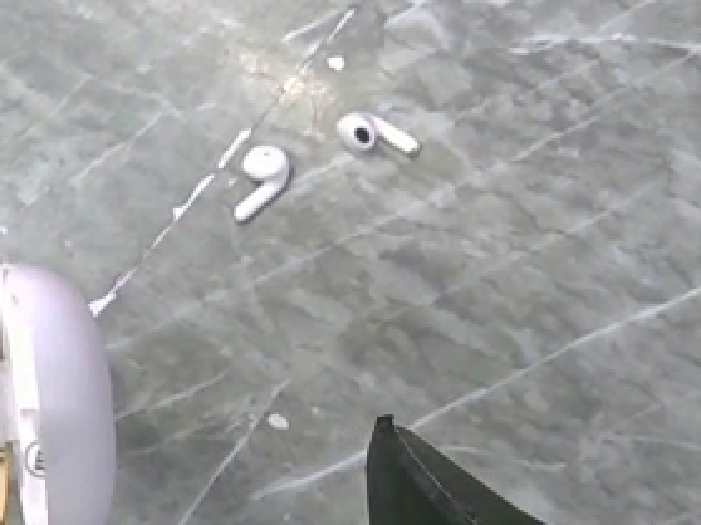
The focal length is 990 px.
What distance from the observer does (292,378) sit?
1.281ft

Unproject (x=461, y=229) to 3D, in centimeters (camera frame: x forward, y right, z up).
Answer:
(39.3, 4.1, 1.2)

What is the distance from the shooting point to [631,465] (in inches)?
15.22

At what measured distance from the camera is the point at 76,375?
156 millimetres

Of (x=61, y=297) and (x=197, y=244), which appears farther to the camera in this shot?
(x=197, y=244)

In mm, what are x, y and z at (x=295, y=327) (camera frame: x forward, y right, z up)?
(392, -22, -26)

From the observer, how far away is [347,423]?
389 mm

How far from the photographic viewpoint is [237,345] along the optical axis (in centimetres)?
39.2

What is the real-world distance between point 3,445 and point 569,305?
27.0cm

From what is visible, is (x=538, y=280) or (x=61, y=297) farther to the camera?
(x=538, y=280)

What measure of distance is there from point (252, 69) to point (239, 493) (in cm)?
16.9

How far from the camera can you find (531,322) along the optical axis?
390 millimetres

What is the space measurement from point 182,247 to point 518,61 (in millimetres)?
148

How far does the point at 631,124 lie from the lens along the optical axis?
1.293 feet

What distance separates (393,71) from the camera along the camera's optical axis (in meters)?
0.397

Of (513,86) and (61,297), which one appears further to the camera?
(513,86)

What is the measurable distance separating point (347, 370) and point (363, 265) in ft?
0.137

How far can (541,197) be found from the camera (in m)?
0.393

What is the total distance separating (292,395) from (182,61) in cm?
14.1

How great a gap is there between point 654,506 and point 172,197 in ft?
0.719

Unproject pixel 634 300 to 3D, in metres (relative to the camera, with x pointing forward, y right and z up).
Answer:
(0.390, 0.104, -0.015)
